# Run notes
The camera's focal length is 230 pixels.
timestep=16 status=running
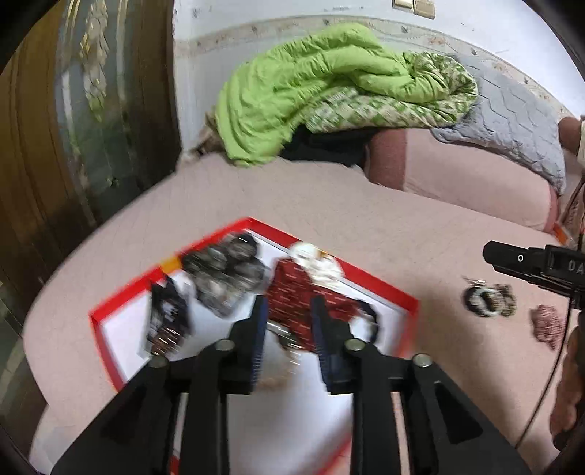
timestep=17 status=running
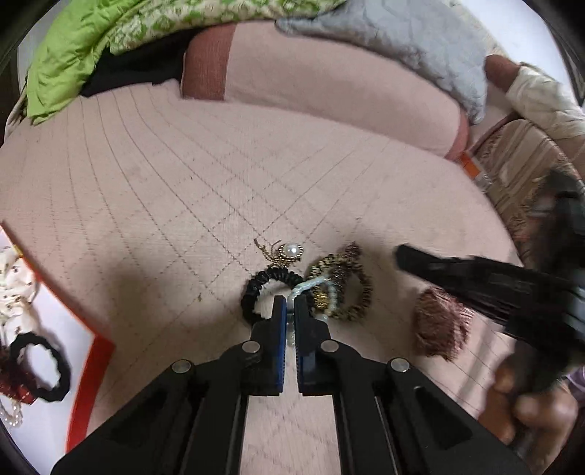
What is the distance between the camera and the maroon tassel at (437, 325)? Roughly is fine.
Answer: 0.17m
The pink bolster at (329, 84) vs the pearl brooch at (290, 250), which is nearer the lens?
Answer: The pearl brooch
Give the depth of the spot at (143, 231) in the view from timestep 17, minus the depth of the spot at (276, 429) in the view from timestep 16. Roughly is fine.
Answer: 0.04m
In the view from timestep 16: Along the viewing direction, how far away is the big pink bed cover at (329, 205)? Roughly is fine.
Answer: 0.43m
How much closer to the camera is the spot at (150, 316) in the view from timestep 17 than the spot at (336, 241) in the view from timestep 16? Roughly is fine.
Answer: 0.20m
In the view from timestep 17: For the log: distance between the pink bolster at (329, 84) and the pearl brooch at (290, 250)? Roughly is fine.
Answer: 0.38m
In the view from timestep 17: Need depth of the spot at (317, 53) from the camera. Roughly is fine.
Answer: 0.32m
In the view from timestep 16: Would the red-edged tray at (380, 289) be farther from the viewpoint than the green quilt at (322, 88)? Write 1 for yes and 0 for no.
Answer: 0
